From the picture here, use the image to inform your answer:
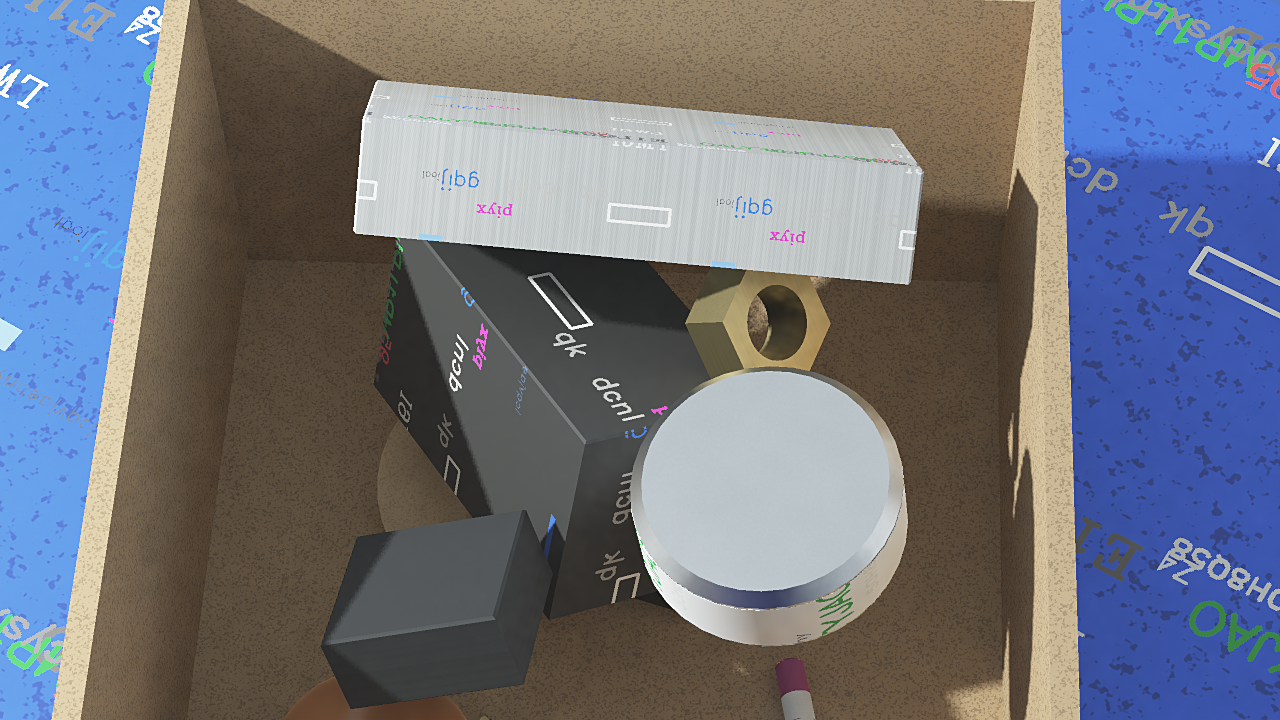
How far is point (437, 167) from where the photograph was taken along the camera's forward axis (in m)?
1.056

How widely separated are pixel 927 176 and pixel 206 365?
0.266 m

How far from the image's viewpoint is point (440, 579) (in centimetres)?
106.4

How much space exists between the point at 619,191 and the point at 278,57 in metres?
0.170

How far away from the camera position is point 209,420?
47.11 inches

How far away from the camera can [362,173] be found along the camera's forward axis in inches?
41.56

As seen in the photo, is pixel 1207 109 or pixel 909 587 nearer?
pixel 909 587

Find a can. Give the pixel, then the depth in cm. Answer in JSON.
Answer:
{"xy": [770, 506], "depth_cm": 103.3}

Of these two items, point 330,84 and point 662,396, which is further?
point 330,84

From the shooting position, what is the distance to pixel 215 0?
3.752 feet

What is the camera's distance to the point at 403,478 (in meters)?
1.200

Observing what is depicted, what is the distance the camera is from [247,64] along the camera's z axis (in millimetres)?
1173

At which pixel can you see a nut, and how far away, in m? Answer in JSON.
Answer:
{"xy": [728, 315], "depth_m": 1.074}

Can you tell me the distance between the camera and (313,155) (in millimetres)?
1216

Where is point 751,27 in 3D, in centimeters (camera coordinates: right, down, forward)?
(3.8, -11.3, 114.3)

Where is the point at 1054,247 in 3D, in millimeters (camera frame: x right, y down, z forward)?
(132, -36, 1070)

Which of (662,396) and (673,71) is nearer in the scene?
(662,396)

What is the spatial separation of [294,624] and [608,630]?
0.365 feet

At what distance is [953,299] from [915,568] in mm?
117
